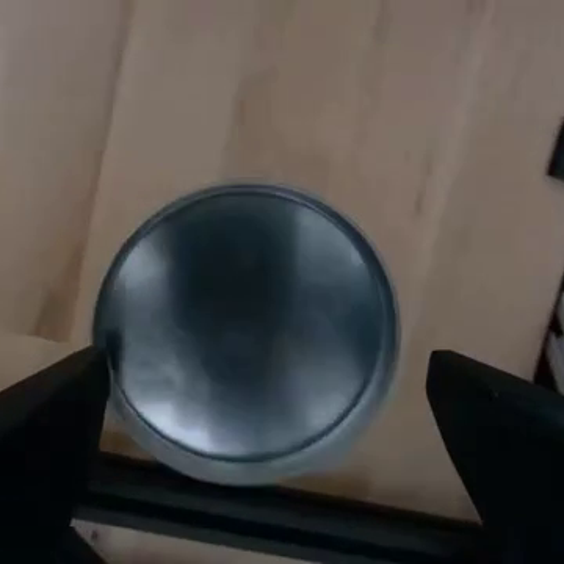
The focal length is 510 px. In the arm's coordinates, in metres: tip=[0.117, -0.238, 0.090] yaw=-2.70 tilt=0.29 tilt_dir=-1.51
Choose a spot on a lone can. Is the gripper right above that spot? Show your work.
Lone can: at (245, 326)
Where the gripper would land: (273, 372)
Offset right in the image ~ -0.006 m
Offset up in the image ~ 0.011 m
Image right, in the arm's axes = (cos(yaw), sin(yaw)) = (cos(-2.70), sin(-2.70)) = (-0.904, -0.427)
Image up, in the arm's axes = (-sin(yaw), cos(yaw)) = (0.427, -0.904)
Move = offset right * image right + offset up * image up = -0.006 * (-0.904, -0.427) + 0.011 * (0.427, -0.904) = (0.010, -0.007) m
Goal = tip + move = (0.117, -0.238) + (0.010, -0.007) = (0.127, -0.245) m
Distance to move = sqrt(0.010**2 + (-0.007)**2) = 0.012 m
Lined up (within 0.02 m)? 0.012 < 0.02, so yes
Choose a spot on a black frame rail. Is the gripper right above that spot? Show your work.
Black frame rail: at (242, 525)
Where the gripper would land: (273, 372)
Offset right in the image ~ 0.004 m
Offset up in the image ~ -0.086 m
Image right, in the arm's axes = (cos(yaw), sin(yaw)) = (cos(-2.70), sin(-2.70)) = (-0.904, -0.427)
Image up, in the arm's axes = (-sin(yaw), cos(yaw)) = (0.427, -0.904)
Move = offset right * image right + offset up * image up = 0.004 * (-0.904, -0.427) + (-0.086) * (0.427, -0.904) = (-0.040, 0.076) m
Goal = tip + move = (0.117, -0.238) + (-0.040, 0.076) = (0.077, -0.162) m
Distance to move = sqrt((-0.040)**2 + 0.076**2) = 0.086 m
Lined up (within 0.02 m)? 0.086 >= 0.02, so no
